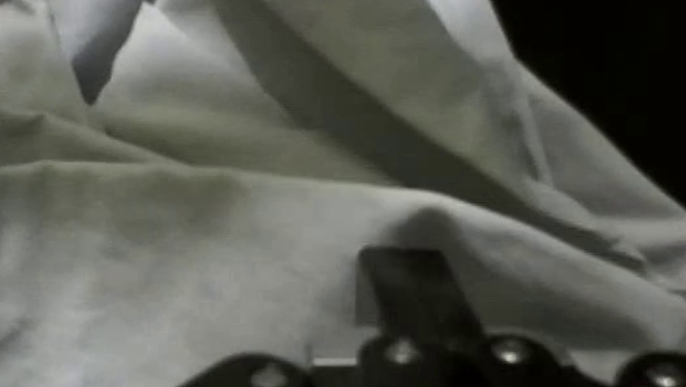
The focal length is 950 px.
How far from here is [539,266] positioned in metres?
0.172

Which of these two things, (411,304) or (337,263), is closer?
(411,304)

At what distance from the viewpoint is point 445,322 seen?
14.1 cm

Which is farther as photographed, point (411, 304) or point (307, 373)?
point (411, 304)

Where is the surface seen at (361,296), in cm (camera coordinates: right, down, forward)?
(0.3, 1.7, 16.3)

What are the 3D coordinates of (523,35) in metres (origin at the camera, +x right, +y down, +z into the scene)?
(0.040, -0.035, 0.219)

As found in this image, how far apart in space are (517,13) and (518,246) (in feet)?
0.223

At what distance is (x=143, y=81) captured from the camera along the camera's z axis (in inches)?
7.47

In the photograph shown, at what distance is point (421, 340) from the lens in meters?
0.133

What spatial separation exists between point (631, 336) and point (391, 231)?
0.161 feet

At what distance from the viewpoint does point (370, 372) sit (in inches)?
4.90

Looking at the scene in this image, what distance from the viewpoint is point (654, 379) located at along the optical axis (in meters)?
0.124

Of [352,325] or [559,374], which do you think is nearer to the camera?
[559,374]

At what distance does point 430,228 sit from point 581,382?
1.85 inches

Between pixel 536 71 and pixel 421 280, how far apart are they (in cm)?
8.5

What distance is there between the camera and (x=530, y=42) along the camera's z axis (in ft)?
0.718

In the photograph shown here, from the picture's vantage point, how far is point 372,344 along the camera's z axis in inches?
5.16
